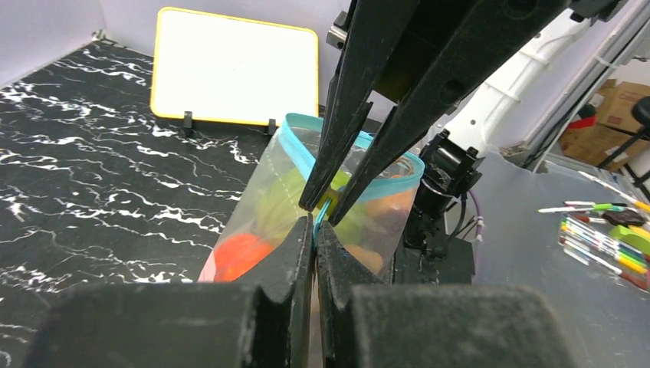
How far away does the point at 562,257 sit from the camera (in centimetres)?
56.6

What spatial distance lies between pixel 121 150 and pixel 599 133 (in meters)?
2.898

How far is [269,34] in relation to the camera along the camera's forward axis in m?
0.638

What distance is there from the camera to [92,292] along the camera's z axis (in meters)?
0.034

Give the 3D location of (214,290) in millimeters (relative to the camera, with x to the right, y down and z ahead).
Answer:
(-11, 11, 36)

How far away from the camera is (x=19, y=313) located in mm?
339

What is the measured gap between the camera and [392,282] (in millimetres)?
468

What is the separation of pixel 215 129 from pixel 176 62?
13.4 cm

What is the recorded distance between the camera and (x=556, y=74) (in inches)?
25.35

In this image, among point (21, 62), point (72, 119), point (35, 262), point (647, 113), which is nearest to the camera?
point (35, 262)

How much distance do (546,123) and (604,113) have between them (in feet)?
7.083

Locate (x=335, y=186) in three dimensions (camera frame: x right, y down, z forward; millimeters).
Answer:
(8, 0, 161)

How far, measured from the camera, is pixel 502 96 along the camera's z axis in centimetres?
42.6

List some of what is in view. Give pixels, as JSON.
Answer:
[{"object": "zipper", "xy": [293, 146]}]

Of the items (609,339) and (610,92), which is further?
(610,92)

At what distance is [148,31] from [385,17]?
0.842 m

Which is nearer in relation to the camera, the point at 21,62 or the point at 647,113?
the point at 21,62

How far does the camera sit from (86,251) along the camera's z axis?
39.9cm
